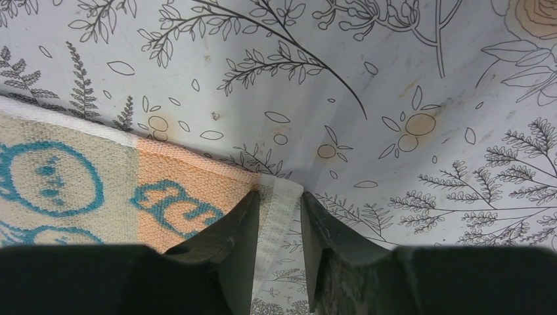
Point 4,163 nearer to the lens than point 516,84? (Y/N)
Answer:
N
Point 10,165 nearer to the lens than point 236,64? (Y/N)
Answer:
N
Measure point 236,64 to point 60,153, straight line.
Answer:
10.1 cm
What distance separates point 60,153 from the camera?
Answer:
13.9 cm
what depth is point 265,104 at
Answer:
12.2 cm
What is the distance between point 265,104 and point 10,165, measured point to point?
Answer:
13.6 cm
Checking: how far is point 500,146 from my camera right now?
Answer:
12.9 cm
